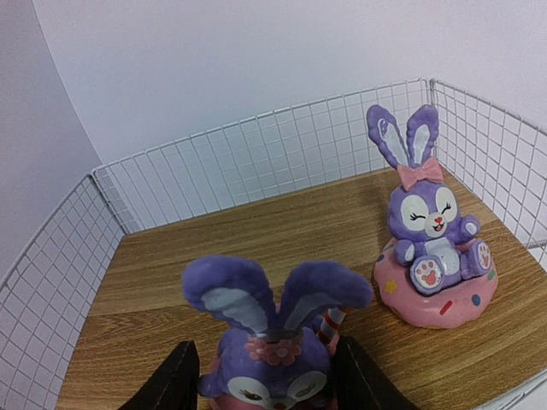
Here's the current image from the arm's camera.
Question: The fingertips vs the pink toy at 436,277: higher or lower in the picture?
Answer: lower

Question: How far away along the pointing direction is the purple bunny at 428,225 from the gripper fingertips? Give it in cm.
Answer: about 3.7 cm

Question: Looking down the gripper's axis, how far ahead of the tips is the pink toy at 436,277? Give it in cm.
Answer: about 1.7 cm

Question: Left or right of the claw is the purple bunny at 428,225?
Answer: right

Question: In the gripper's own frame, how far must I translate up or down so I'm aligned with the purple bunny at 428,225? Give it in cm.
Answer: up by 3.0 cm

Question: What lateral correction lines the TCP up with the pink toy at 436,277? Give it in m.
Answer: right by 0.068 m

